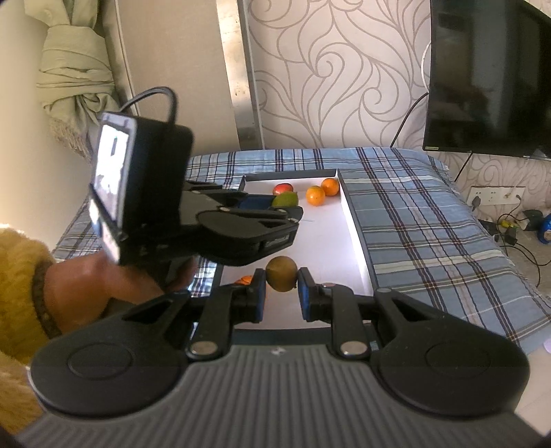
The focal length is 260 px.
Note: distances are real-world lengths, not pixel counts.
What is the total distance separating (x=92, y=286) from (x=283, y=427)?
0.15 meters

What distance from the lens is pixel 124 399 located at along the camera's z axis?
0.03 metres

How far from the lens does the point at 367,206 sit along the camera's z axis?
417 mm

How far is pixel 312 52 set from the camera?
0.56 meters

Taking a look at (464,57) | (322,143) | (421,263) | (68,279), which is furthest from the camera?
(322,143)

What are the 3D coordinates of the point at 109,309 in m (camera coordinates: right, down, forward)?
(-0.116, 0.066, 0.137)

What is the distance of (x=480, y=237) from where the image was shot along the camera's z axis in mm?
321

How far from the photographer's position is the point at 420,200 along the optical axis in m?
0.41

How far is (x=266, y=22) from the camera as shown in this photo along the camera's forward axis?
50.9 centimetres

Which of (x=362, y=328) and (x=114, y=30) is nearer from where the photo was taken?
(x=362, y=328)

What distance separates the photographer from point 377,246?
1.122 feet

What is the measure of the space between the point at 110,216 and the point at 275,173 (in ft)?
1.16

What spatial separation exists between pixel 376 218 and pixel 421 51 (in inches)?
20.15

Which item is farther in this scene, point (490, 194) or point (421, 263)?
point (490, 194)

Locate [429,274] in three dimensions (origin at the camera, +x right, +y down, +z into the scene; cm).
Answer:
(19.2, 8.0, 28.2)

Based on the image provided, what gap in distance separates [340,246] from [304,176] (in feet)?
0.53

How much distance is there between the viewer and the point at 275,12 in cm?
49.1

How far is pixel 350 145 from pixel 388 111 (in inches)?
6.07

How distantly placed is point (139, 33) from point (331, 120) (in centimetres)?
59.1

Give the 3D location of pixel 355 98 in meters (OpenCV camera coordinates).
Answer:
(0.203, -0.310, 0.621)

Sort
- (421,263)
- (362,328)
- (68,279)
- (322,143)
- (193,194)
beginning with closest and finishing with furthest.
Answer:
(362,328)
(68,279)
(193,194)
(421,263)
(322,143)

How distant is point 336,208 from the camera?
41.6 centimetres
